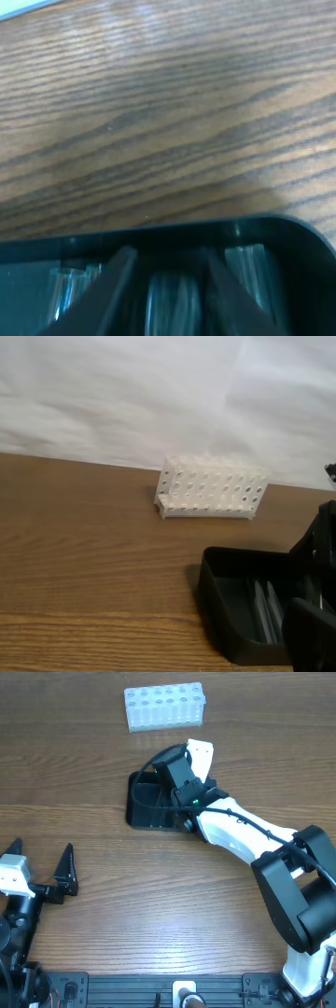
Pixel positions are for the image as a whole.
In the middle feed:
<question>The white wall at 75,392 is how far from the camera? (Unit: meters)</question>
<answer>That's 0.540 m.</answer>
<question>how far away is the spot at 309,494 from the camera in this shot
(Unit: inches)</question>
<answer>Depth: 29.5 in.</answer>
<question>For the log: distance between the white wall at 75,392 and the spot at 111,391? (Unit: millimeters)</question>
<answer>Straight line: 67 mm.</answer>
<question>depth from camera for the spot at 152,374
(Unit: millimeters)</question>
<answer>The spot at 152,374 sits about 559 mm away.</answer>
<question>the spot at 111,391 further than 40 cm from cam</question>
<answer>yes</answer>
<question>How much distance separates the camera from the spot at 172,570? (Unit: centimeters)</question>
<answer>I'd estimate 39.6 cm.</answer>
